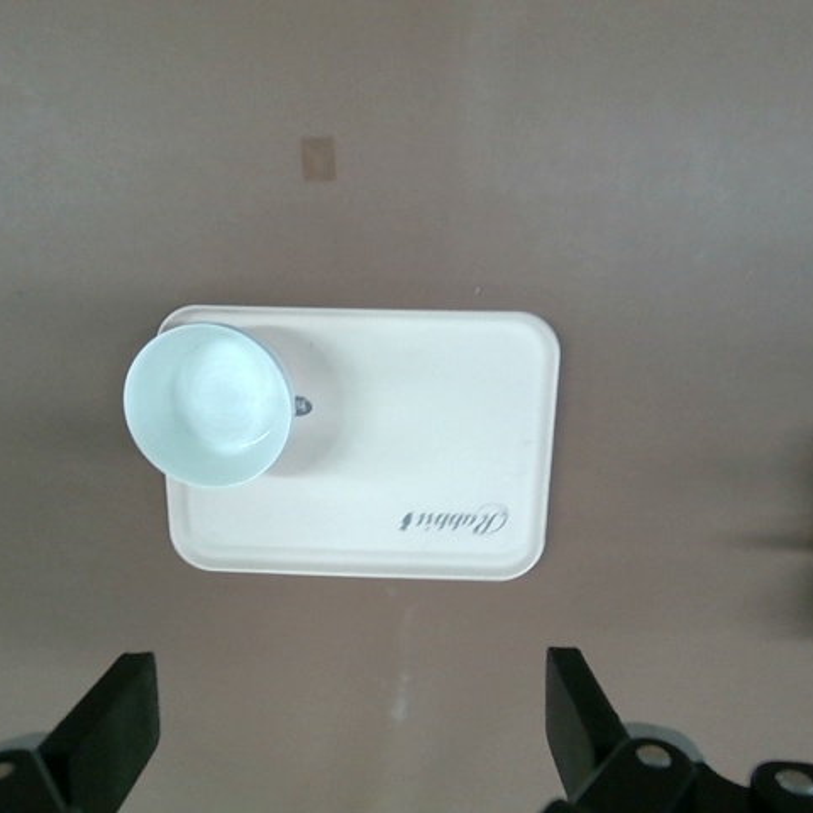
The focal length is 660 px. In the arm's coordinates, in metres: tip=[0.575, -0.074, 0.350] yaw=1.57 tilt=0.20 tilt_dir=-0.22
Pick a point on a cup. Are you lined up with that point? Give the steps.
Cup: pixel (212, 405)
Going straight down, the gripper lands at: (402, 364)
Error right in the picture: about -0.145 m
Error up in the picture: about -0.027 m
Picture right, in the arm's axes = (cos(yaw), sin(yaw)) = (cos(1.57), sin(1.57)) = (0.001, 1.000)
Picture up, in the arm's axes = (-sin(yaw), cos(yaw)) = (-1.000, 0.001)
Move = error right * picture right + error up * picture up = -0.145 * (0.001, 1.000) + (-0.027) * (-1.000, 0.001) = (0.027, -0.145) m
Target = tip + move = (0.575, -0.074) + (0.027, -0.145) = (0.602, -0.219) m
Length of the move = sqrt(0.027^2 + (-0.145)^2) = 0.147 m
Lined up (within 0.02 m)? 0.147 >= 0.02, so no
